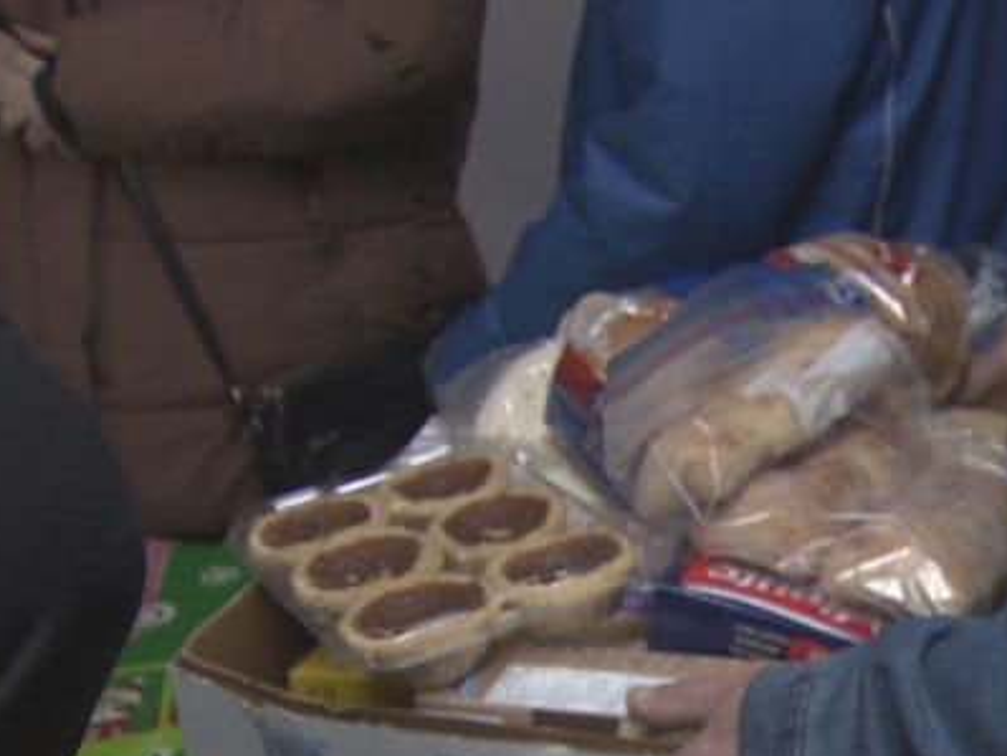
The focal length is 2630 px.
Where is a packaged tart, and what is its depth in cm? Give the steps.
Position in the image: (421, 628)
Edges: (332, 646), (504, 615)
Size in the image = √((504 - 332)² + (646 - 615)²) = 175 px
Physical size ≈ 8.5 cm
Depth = focal length · physical size / size in the image = 2630 · 8.5 / 175 = 127.7 cm
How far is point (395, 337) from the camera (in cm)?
185.3
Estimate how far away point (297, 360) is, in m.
1.835
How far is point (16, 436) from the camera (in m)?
0.930
